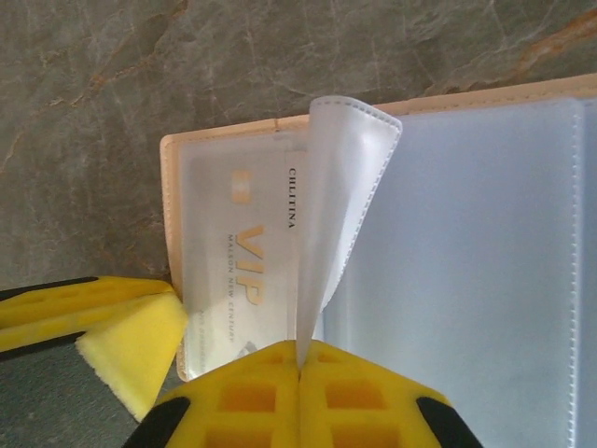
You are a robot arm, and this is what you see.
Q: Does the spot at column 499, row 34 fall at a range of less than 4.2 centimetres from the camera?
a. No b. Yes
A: a
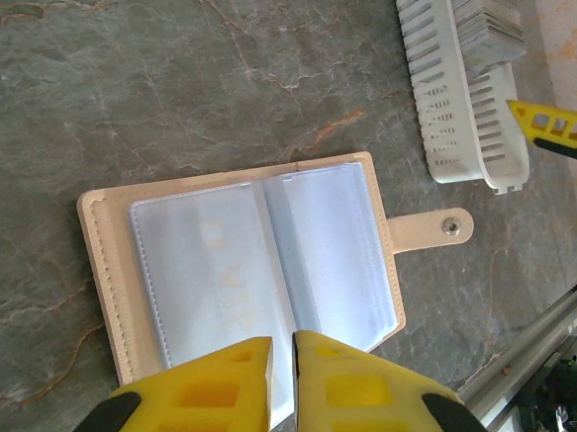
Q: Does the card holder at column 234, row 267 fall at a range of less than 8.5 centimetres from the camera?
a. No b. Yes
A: a
